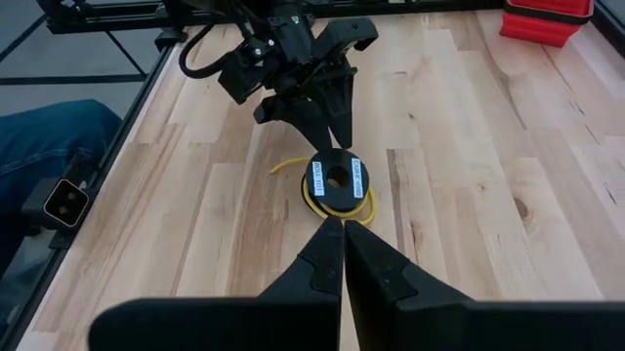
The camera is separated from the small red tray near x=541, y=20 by 0.47 meters.
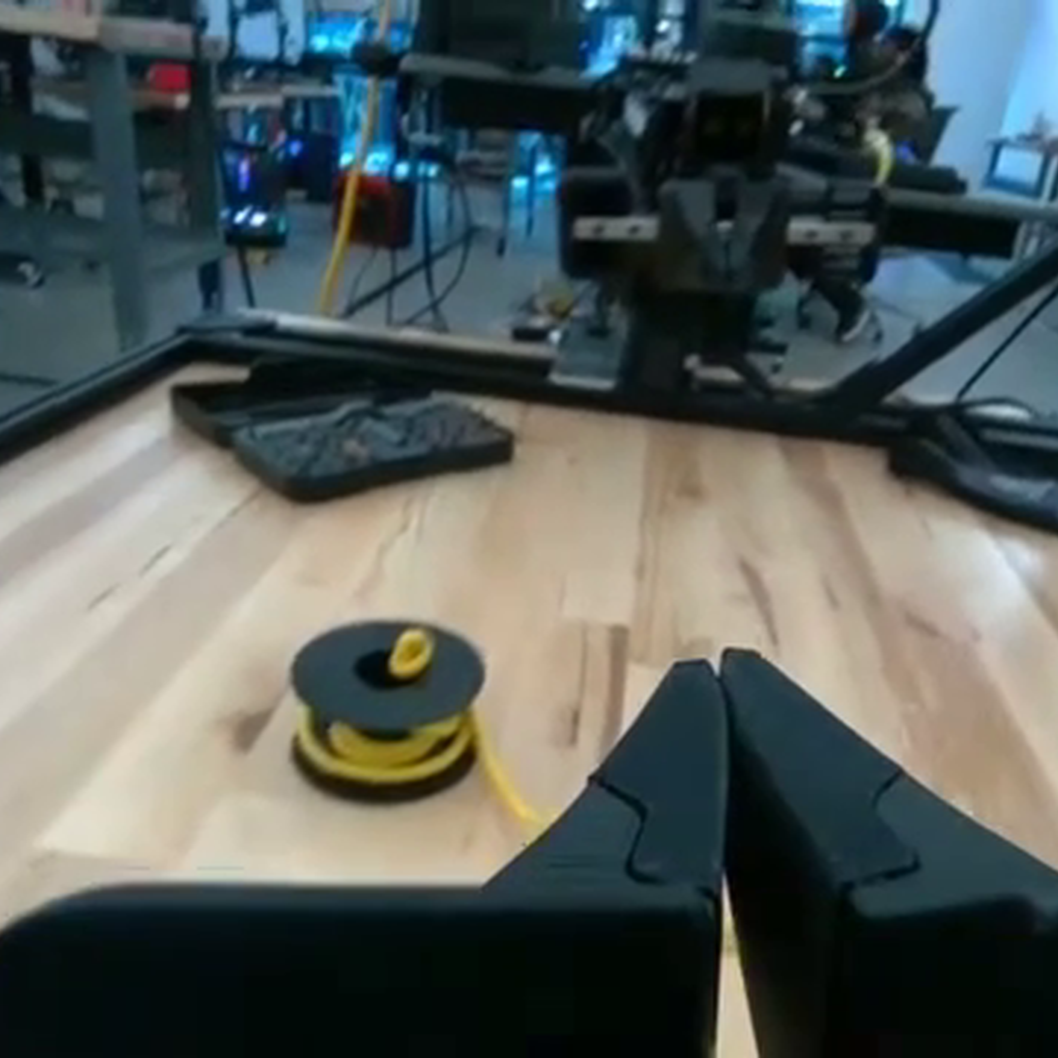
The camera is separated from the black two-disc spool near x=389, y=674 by 0.34 meters.
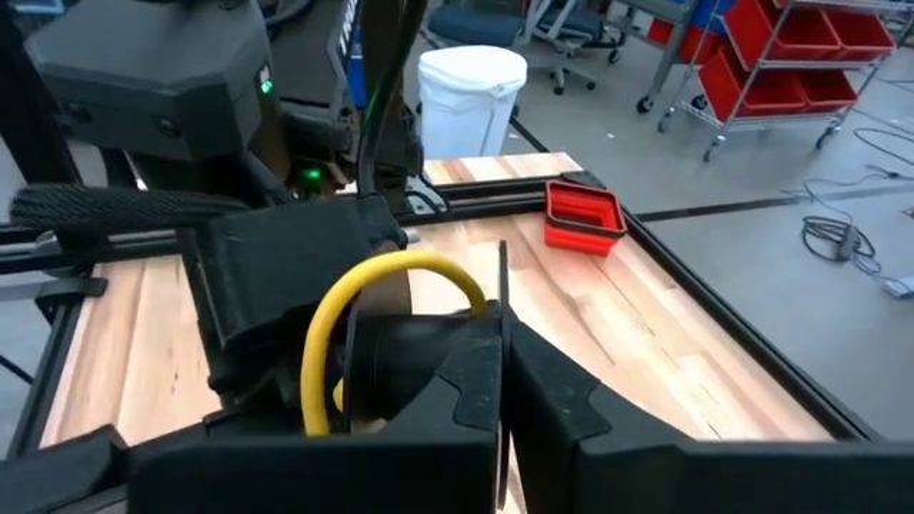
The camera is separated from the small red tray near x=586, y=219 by 0.72 meters.
